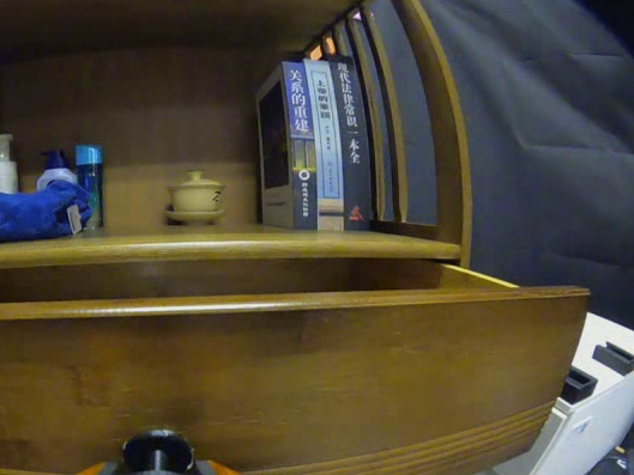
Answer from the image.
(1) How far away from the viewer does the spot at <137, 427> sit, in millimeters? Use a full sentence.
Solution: In camera coordinates, the spot at <137, 427> has a depth of 125 mm.
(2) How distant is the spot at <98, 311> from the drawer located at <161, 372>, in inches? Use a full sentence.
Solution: The direct distance between the drawer located at <161, 372> and the spot at <98, 311> works out to 1.4 in.
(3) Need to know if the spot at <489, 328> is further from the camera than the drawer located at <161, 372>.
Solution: yes
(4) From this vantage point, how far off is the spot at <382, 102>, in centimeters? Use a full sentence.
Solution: From the viewpoint of this photo, the spot at <382, 102> is 48.0 cm away.
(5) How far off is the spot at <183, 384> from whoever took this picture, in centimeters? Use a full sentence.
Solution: In this image, the depth of the spot at <183, 384> is roughly 13.1 cm.
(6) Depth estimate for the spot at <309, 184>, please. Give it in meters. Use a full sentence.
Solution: The distance between the lens and the spot at <309, 184> is 0.497 m.
